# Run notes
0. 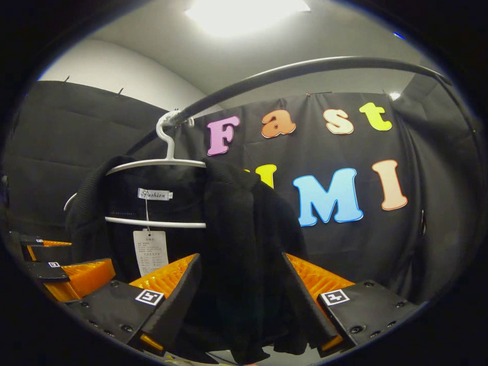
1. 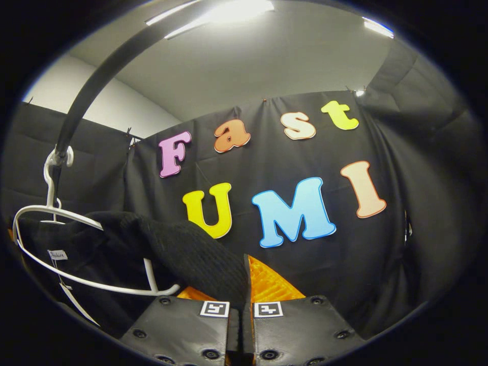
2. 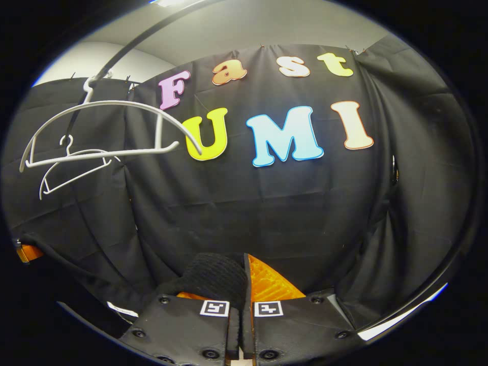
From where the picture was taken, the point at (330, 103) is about 64.0 centimeters away.
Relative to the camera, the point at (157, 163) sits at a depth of 88.3 centimeters.
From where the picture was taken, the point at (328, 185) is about 66.1 centimeters away.
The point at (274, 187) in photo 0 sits 86.2 centimeters from the camera.
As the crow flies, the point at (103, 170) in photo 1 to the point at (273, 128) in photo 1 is 113.1 centimeters.
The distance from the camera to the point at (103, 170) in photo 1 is 76.8 centimeters.
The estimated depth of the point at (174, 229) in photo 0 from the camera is 20.1 centimeters.
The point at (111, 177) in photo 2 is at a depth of 77.3 centimeters.
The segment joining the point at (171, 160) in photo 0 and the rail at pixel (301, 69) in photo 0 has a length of 21.5 centimeters.
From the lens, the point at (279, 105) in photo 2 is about 71.7 centimeters away.
